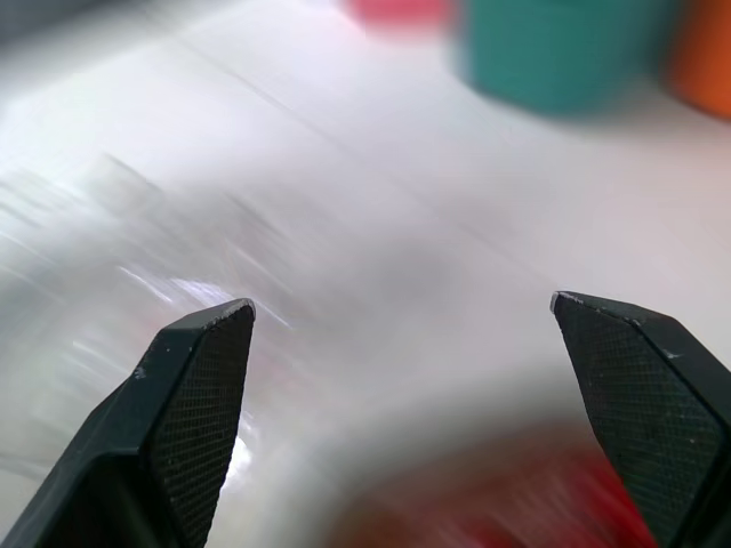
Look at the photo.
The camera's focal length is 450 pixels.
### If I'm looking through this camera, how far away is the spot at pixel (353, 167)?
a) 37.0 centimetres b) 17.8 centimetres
a

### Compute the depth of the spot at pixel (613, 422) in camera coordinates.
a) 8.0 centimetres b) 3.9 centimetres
a

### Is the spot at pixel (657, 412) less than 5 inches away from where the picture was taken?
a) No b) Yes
b

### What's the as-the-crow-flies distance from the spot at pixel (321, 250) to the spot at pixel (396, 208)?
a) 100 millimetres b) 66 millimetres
b

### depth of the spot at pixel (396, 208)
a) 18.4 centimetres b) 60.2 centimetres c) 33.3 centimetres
c

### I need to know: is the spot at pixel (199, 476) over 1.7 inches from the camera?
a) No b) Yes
b

